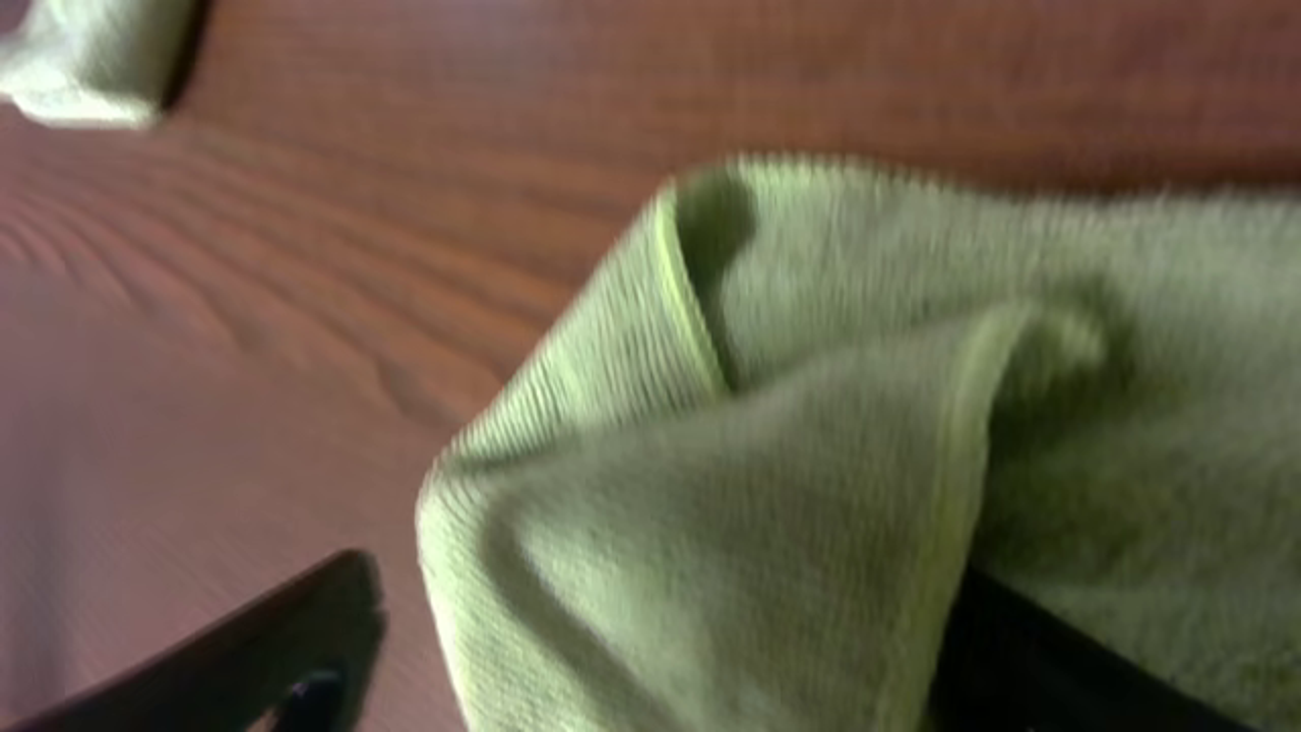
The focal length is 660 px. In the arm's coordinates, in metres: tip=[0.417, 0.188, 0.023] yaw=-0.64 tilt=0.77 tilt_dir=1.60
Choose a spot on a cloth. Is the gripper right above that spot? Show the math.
Cloth: pixel (887, 377)
Spot straight below the gripper: (667, 597)
Error right in the image ≈ 0.033 m
Error up in the image ≈ 0.033 m
Image right, in the arm's axes = (cos(yaw), sin(yaw)) = (cos(-0.64), sin(-0.64)) = (0.802, -0.597)
Image up, in the arm's axes = (-sin(yaw), cos(yaw)) = (0.597, 0.802)
Move = error right × image right + error up × image up = 0.033 × (0.802, -0.597) + 0.033 × (0.597, 0.802) = (0.046, 0.007) m
Goal = tip + move = (0.417, 0.188) + (0.046, 0.007) = (0.463, 0.195) m
Length of the move = √(0.046² + 0.007²) = 0.047 m
Lined up (within 0.02 m)? 0.047 ≥ 0.02, so no
